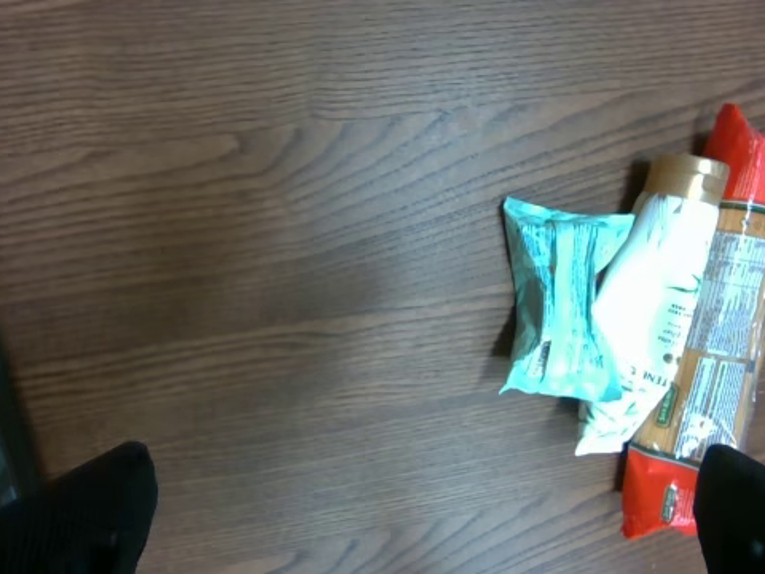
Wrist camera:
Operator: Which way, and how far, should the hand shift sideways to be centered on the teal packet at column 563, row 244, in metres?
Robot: Right by 0.091 metres.
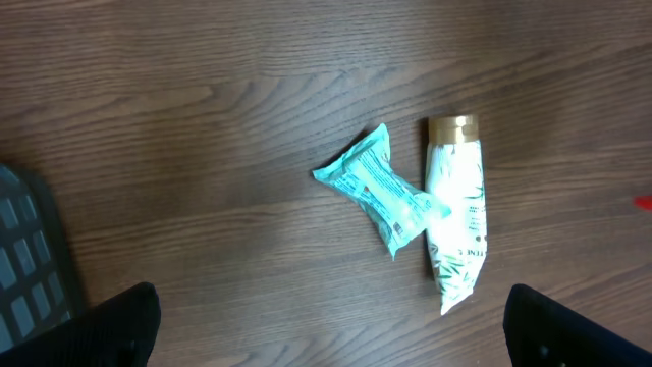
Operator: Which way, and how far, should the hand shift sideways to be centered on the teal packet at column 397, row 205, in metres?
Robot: Right by 0.070 metres.
